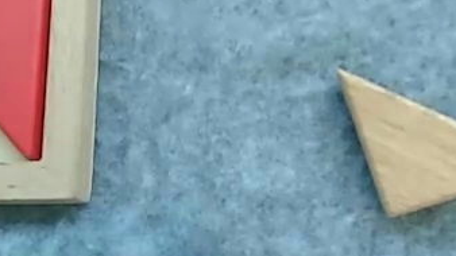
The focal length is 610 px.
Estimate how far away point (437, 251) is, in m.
0.131
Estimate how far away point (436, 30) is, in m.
0.137
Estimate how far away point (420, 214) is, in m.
0.132
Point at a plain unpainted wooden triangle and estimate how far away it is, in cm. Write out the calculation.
Position in the image: (432, 147)
Endpoints: (402, 214), (446, 116)
Apparent size = √((446 - 402)² + (214 - 116)²) = 107 px
True size ≈ 2.2 cm
Distance = focal length · true size / apparent size = 610 · 2.2 / 107 = 12.5 cm
